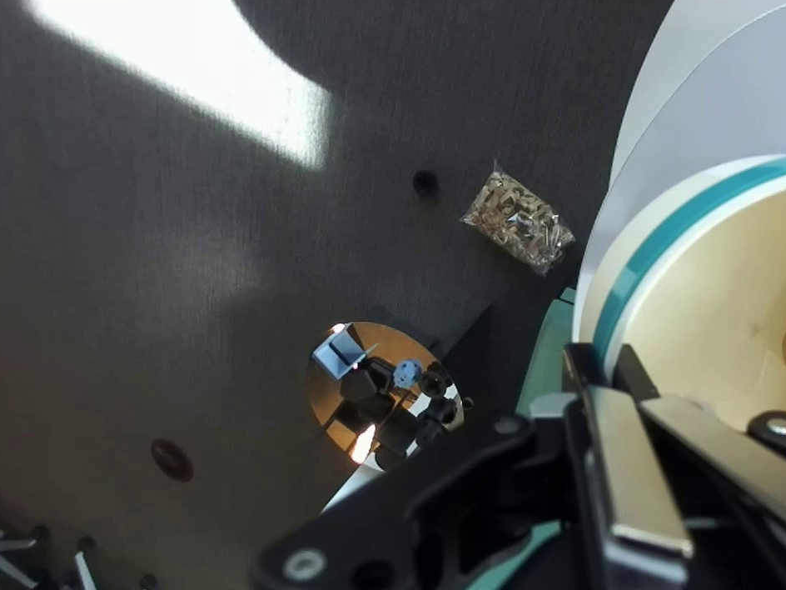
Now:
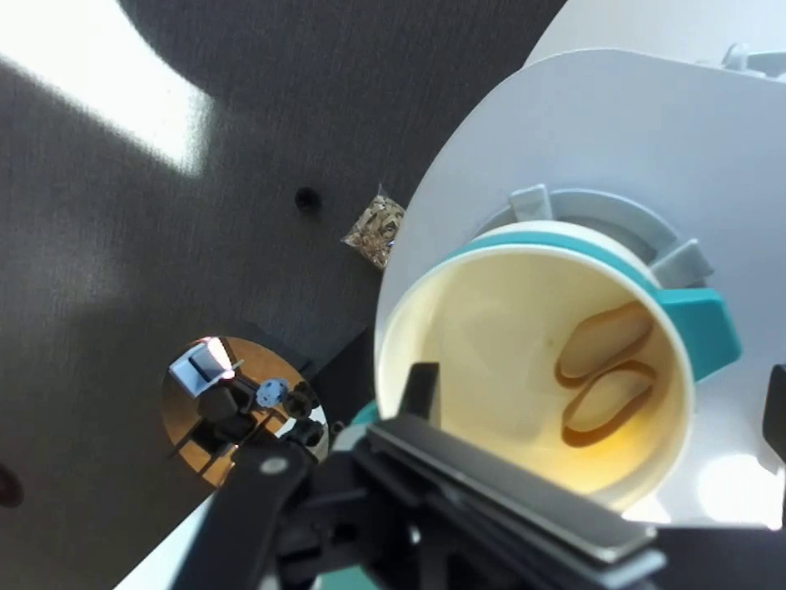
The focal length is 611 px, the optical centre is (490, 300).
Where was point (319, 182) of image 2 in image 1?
[434, 164]
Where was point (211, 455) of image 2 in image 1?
[356, 434]
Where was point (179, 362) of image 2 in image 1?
[321, 347]
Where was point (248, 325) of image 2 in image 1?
[377, 308]
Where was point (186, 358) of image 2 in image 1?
[327, 344]
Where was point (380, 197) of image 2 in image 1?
[496, 173]
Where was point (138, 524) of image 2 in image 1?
[291, 495]
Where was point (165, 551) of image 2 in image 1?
hidden
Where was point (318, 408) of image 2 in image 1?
[452, 386]
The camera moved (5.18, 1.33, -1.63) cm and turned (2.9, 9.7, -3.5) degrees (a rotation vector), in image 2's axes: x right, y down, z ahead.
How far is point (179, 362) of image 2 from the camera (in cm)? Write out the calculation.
Same point in image 1: (321, 347)
Lens distortion: small
Corrected for the turn = (321, 347) rotated by (-2.9, -9.7, 3.5) degrees = (198, 368)
Disparity in x = 198 − 179 = 19 px
Pixels from centre = 198 − 490 = -292 px
Depth = (focal length × move right − pixels from centre × move ahead) ÷ disparity = (611 × 5.18 − (-292) × (-1.63)) ÷ 19 = (3164.98 − 475.96) ÷ 19 = 2689.02 ÷ 19 = 141.5 cm
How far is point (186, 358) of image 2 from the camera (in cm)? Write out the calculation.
Same point in image 1: (327, 344)
Lens distortion: small
Corrected for the turn = (327, 344) rotated by (-2.9, -9.7, 3.5) degrees = (205, 365)
Disparity in x = 205 − 186 = 19 px
Pixels from centre = 205 − 490 = -285 px
Depth = (focal length × move right − pixels from centre × move ahead) ÷ disparity = (611 × 5.18 − (-285) × (-1.63)) ÷ 19 = (3164.98 − 464.55) ÷ 19 = 2700.43 ÷ 19 = 142.1 cm
